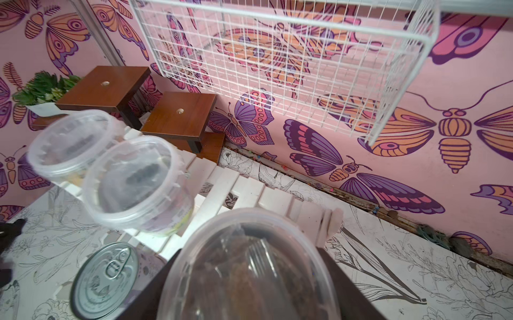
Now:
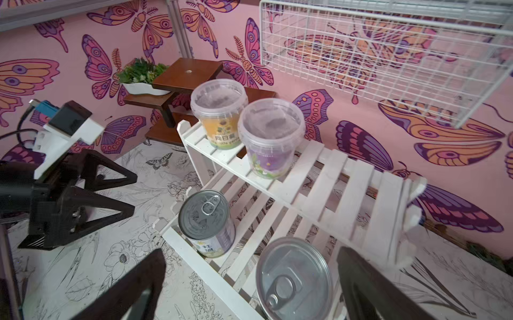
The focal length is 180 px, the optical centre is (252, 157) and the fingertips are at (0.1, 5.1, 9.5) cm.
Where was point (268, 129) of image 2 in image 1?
[129, 187]
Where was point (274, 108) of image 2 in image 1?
[147, 149]
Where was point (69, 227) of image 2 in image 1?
out of view
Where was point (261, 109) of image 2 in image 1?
[128, 154]
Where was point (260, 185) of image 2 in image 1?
[152, 246]
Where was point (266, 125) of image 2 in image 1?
[127, 180]
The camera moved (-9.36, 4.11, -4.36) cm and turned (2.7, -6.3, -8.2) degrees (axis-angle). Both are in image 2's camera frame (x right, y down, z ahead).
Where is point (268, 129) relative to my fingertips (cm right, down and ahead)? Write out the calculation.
Match in image 1: (129, 187)
Lens distortion: small
With the camera's turn undone = (129, 187) rotated by (-2.7, 6.3, 8.2) degrees = (152, 178)
Parallax in x = 152 - 268 = -116 px
Pixels from centre = 152 - 252 = -100 px
Depth = (focal length * move right - pixels from centre * move ahead) / parallax = (180 * (-9.36) - (-100) * (-4.36)) / (-116) = (-1684.8 - 436) / (-116) = -2120.8 / (-116) = 18.3 cm
Right of the camera ~ 1.7 cm
Down from the camera ~ -2.7 cm
Offset = (right, down, depth) - fingertips = (1.7, -2.7, 18.3) - (0.1, 5.1, 9.5) = (1.6, -7.8, 8.8) cm
Between the fingers? no
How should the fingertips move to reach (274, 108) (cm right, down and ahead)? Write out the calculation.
Match in image 1: (147, 149)
Lens distortion: small
With the camera's turn undone = (147, 149) rotated by (-2.7, 6.3, 8.2) degrees = (174, 145)
Parallax in x = 174 - 274 = -100 px
Pixels from centre = 174 - 252 = -78 px
Depth = (focal length * move right - pixels from centre * move ahead) / parallax = (180 * (-9.36) - (-78) * (-4.36)) / (-100) = (-1684.8 - 340.08) / (-100) = -2024.88 / (-100) = 20.2 cm
Right of the camera ~ 2.5 cm
Down from the camera ~ -5.1 cm
Offset = (right, down, depth) - fingertips = (2.5, -5.1, 20.2) - (0.1, 5.1, 9.5) = (2.4, -10.2, 10.7) cm
Between the fingers? no
